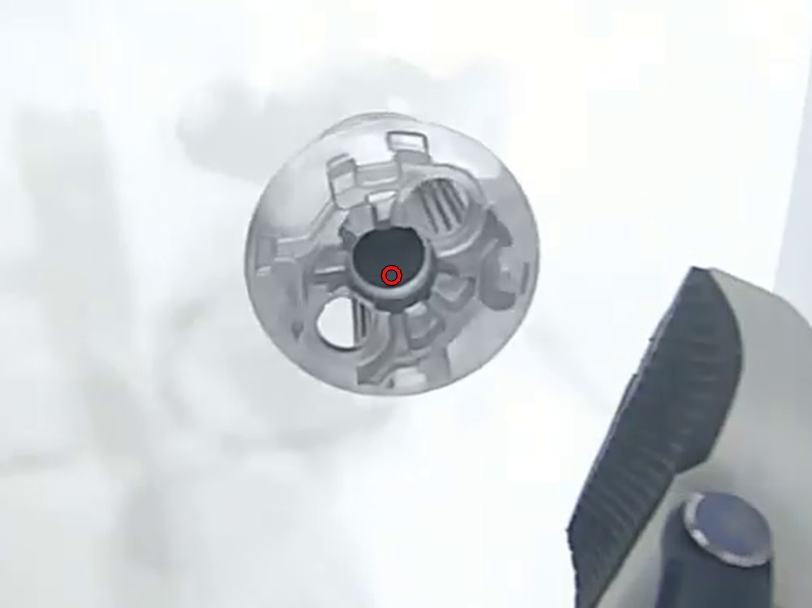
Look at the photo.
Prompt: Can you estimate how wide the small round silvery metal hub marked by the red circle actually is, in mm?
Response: Around 55 mm

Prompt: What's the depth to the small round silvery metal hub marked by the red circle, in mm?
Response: Around 150 mm

